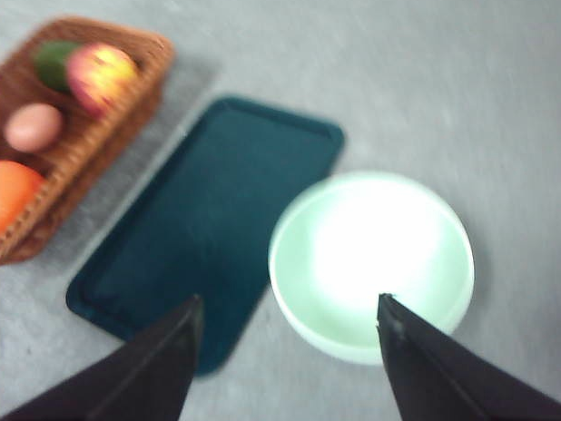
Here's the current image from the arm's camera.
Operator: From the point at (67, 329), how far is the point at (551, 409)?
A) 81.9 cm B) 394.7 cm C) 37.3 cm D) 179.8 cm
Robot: C
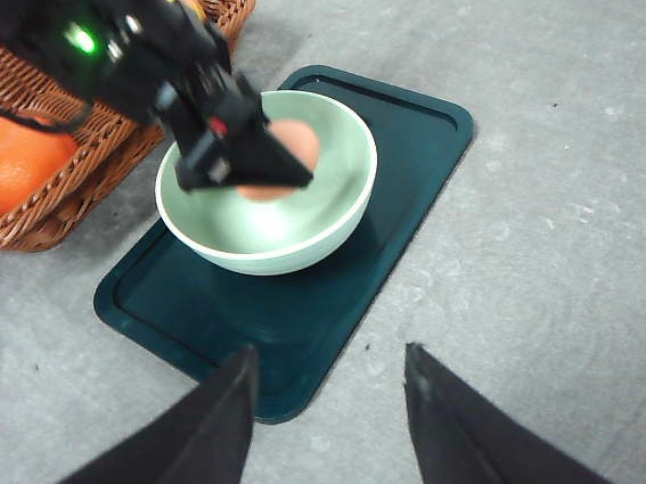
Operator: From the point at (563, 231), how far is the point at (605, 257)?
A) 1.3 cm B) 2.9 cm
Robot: B
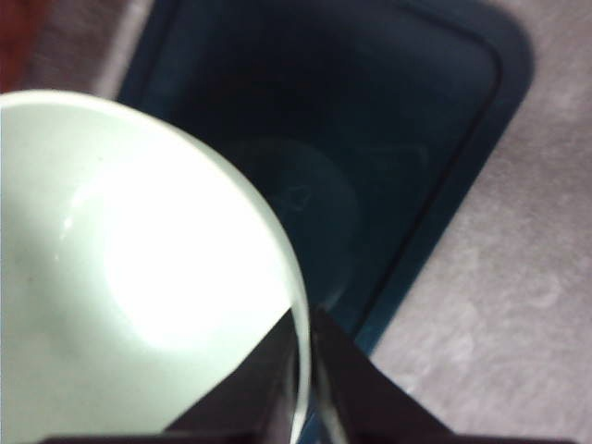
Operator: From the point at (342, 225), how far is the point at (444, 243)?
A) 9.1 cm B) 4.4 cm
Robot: B
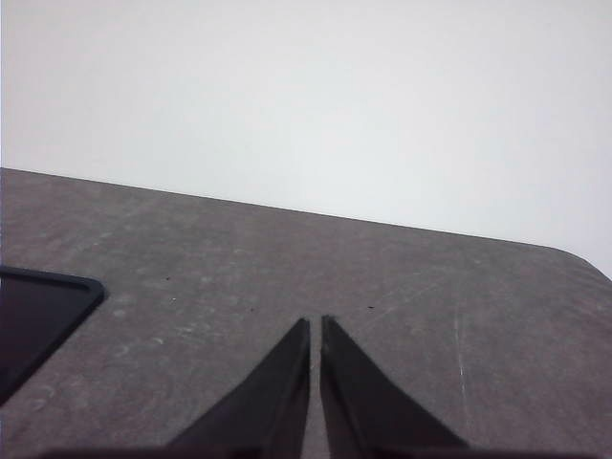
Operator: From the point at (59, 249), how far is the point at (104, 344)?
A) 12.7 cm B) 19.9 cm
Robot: B
